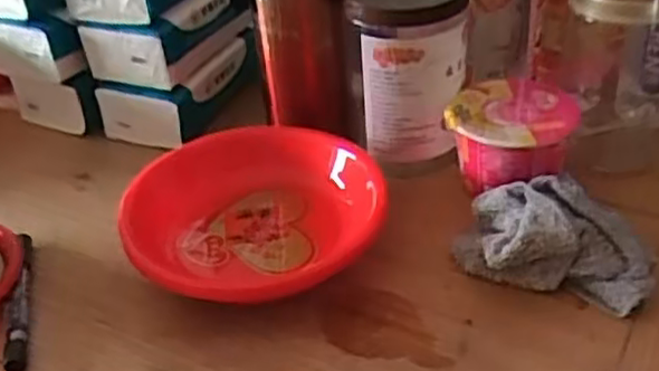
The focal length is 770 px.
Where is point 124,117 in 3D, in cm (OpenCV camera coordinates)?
(-18.5, -6.1, 70.1)

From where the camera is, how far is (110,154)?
69.1 centimetres

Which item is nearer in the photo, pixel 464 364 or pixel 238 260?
pixel 464 364

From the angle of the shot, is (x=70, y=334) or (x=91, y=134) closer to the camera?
(x=70, y=334)

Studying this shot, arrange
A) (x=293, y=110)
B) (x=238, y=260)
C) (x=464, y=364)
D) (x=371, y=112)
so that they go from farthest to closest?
(x=293, y=110) → (x=371, y=112) → (x=238, y=260) → (x=464, y=364)

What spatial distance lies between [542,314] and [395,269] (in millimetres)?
105

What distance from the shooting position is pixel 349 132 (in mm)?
744

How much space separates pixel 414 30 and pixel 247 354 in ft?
0.848

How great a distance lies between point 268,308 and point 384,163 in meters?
0.177

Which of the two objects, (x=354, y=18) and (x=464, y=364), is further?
(x=354, y=18)

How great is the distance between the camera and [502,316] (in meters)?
0.512

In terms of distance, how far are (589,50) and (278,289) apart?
38.9cm

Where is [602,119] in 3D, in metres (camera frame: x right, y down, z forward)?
(0.240, -0.058, 0.678)

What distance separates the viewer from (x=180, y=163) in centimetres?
59.0

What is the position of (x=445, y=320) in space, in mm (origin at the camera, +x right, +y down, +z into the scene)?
(77, 90, 511)

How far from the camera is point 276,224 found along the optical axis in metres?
0.585

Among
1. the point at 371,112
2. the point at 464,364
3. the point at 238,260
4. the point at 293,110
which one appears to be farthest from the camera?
the point at 293,110

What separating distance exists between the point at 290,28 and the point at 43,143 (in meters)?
0.291

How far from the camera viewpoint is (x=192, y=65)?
31.75 inches

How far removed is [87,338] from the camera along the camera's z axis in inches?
20.35

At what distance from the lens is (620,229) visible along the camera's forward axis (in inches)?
20.86

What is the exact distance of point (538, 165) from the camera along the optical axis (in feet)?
1.906

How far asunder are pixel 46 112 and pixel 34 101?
15 millimetres
